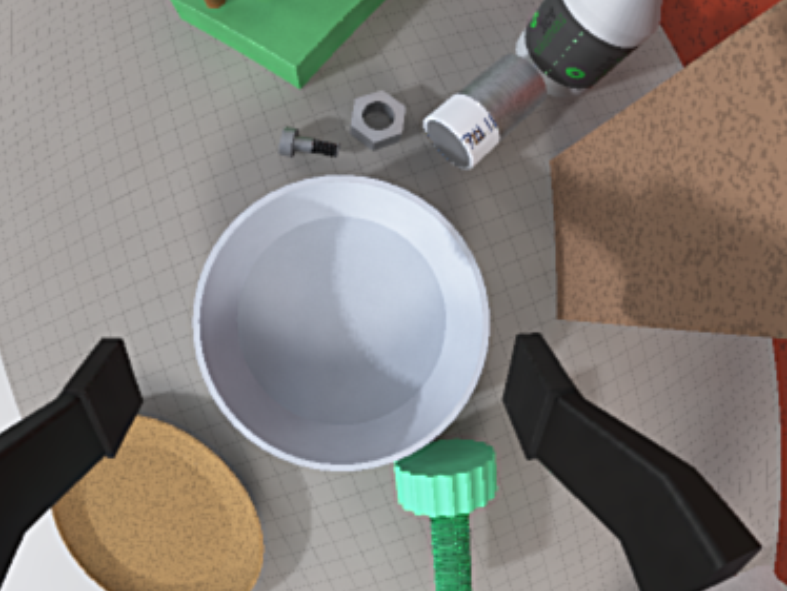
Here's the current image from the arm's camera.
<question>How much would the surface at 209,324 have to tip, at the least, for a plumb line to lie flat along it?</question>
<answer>About 11°</answer>
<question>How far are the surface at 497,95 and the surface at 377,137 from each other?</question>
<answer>About 6 centimetres</answer>
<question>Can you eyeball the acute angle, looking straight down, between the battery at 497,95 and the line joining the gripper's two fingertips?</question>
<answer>About 42°</answer>
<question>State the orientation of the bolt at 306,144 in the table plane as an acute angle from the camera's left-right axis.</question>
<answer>About 12°</answer>
